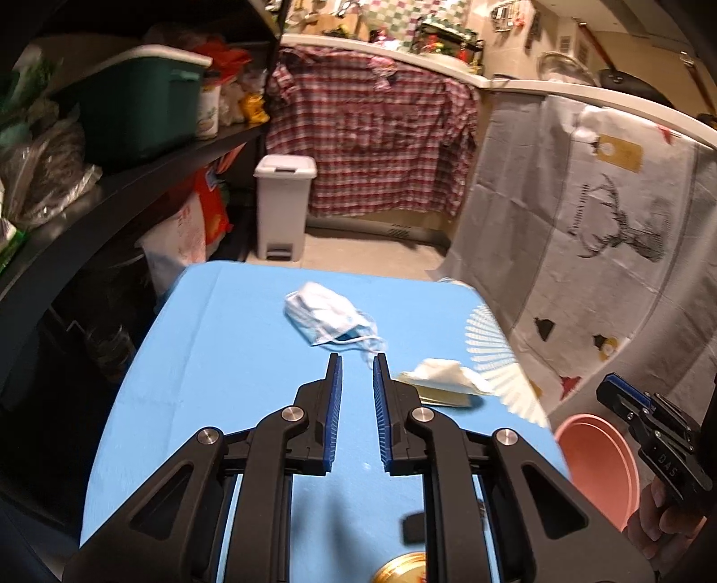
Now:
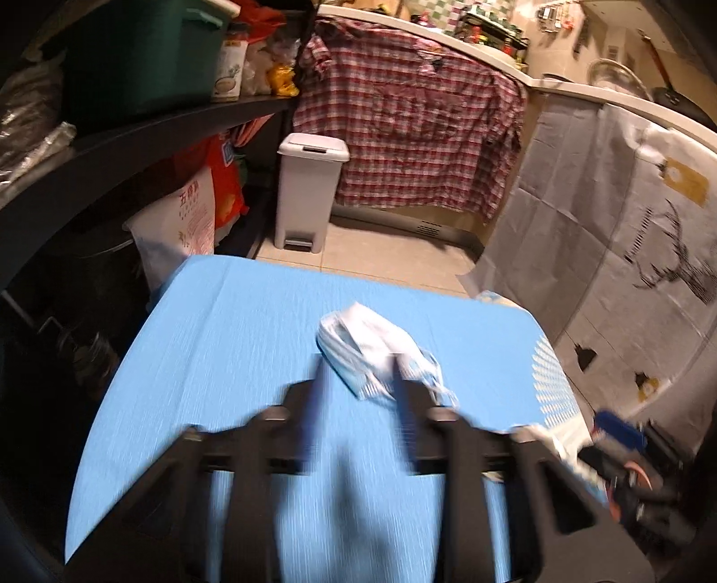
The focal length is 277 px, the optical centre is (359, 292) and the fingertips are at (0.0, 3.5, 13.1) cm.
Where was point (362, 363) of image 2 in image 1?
[314, 320]
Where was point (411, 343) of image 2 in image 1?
[349, 306]
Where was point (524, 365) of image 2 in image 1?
[458, 327]
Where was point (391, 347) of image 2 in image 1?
[334, 309]
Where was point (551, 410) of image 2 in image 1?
[483, 360]
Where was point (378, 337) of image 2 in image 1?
[325, 302]
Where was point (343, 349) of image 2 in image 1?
[301, 312]
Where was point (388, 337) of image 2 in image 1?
[331, 302]
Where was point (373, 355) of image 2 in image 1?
[321, 314]
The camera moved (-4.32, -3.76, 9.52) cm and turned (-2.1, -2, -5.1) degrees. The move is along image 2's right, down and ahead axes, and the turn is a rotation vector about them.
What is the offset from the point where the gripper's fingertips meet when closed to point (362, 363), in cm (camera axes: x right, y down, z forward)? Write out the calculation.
In image 1: (314, 320)
Lens distortion: small
Without the rotation = (314, 320) rotated by (2.1, 2, 5.1) degrees = (322, 306)
Shift in y = 306 - 363 = -57 px
Pixels from centre = 306 - 292 = 14 px
Depth = (focal length * move down - pixels from centre * move ahead) / shift = (277 * (-3.76) - 14 * 9.52) / (-57) = (-1041.52 - 133.28) / (-57) = -1174.8 / (-57) = 20.6 cm
Right of the camera: about 0.3 cm
Down from the camera: about 5.4 cm
Offset = (right, down, depth) - fingertips = (0.3, 5.4, 20.6) - (0.0, 3.5, 13.1) = (0.3, 1.9, 7.5) cm
If I closed now, would that point be between the fingertips? no
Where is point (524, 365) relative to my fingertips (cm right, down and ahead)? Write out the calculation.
In image 1: (458, 327)
Lens distortion: too large to triangulate
Depth by eye: about 26.7 cm
Right of the camera: about 18.9 cm
Down from the camera: about 8.4 cm
Offset = (right, down, depth) - fingertips = (18.9, 8.4, 26.7) - (0.0, 3.5, 13.1) = (18.9, 4.9, 13.6) cm
If I closed now, would that point be between the fingertips? no
